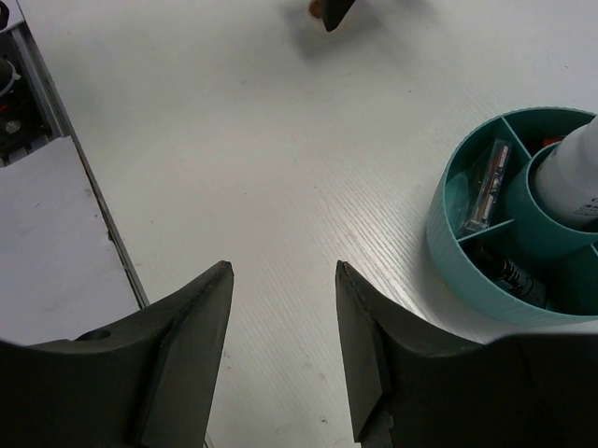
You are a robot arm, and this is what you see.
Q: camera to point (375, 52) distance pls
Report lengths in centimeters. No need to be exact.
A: 41 centimeters.
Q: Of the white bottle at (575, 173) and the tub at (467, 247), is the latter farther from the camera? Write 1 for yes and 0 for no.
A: 1
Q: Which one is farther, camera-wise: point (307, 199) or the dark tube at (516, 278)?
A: Point (307, 199).
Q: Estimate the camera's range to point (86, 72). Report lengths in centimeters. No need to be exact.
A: 47 centimeters.
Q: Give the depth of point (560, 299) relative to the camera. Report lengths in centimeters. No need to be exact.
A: 26 centimeters.
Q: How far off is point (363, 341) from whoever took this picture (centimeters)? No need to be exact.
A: 9 centimeters.
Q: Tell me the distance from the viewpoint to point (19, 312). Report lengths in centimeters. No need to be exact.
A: 36 centimeters.
